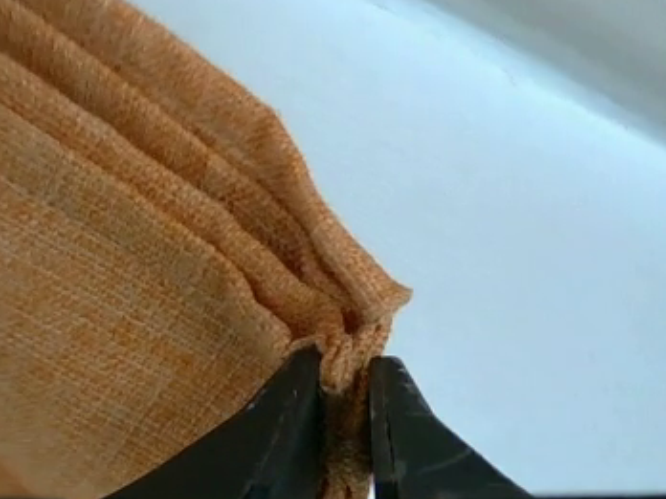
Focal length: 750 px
* **closer to camera (the spot at pixel (320, 457) vs the spot at pixel (257, 454)):** spot at pixel (257, 454)
* **the spot at pixel (366, 203) range from camera (cm):** 33.2
* **nearest to cam (the spot at pixel (23, 482)|the spot at pixel (603, 350)):** spot at pixel (23, 482)
* **the spot at pixel (320, 457) ↔ the spot at pixel (257, 454) distance (cm):** 4.2
* **the spot at pixel (665, 425) distance from viewpoint (cm):** 36.9
